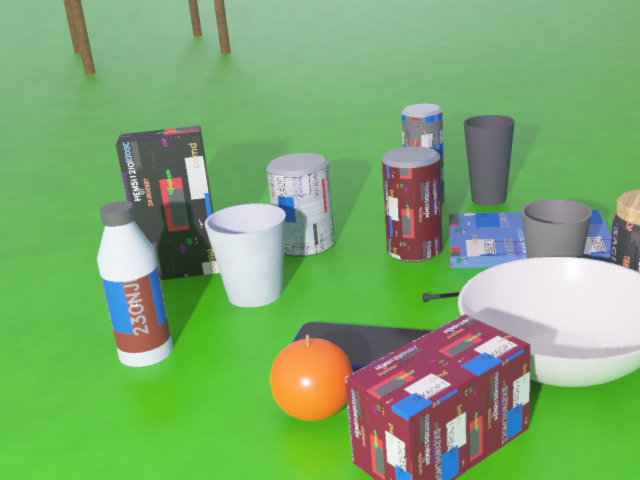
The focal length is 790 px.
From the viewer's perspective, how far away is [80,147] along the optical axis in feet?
4.85

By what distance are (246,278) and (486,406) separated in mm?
331

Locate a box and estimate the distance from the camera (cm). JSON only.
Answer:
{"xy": [170, 197], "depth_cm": 88.5}

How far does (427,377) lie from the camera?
55.8 centimetres

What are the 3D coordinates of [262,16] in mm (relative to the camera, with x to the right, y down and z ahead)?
(-210, -816, 2870)

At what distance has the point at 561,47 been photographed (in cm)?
193.0

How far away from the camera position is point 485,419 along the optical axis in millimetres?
577

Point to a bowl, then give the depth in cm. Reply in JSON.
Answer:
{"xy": [575, 316], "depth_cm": 74.5}

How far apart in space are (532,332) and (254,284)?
0.29 m

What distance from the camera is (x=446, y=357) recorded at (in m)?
0.58

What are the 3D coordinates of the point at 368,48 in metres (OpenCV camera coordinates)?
(0.132, -0.520, 2.132)

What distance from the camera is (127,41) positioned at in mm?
2601

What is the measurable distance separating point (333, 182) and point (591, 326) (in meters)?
0.53

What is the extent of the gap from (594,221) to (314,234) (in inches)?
13.21

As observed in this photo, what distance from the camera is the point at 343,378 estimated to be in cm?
63.1

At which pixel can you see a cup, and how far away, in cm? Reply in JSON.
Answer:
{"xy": [489, 157], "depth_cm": 100.9}

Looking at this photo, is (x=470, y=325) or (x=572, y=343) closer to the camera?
(x=470, y=325)

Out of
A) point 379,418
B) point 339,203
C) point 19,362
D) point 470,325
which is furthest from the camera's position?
point 339,203

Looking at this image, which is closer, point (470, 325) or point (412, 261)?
point (470, 325)

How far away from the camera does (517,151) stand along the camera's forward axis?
1.24 metres
